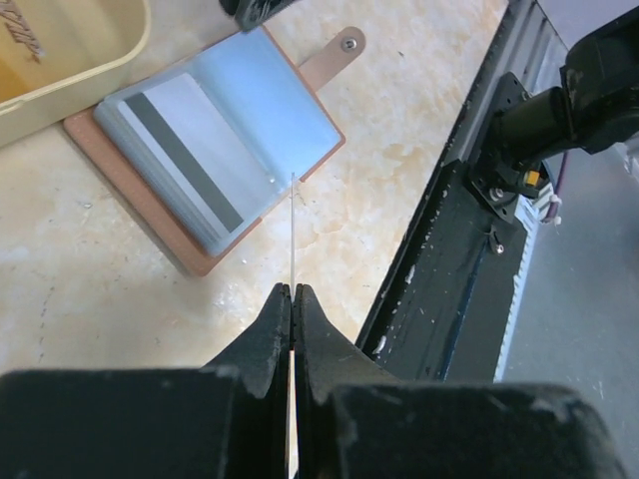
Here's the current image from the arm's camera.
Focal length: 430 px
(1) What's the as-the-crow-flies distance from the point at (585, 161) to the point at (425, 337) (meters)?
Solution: Around 0.431 meters, point to point.
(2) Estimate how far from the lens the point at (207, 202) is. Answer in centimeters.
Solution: Its depth is about 22.6 centimeters.
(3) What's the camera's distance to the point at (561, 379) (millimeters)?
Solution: The camera is 425 millimeters from the point at (561, 379).
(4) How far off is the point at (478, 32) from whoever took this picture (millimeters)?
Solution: It's 511 millimeters away.
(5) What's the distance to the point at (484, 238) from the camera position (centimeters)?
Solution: 40.4 centimeters.
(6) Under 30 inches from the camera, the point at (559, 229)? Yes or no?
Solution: yes
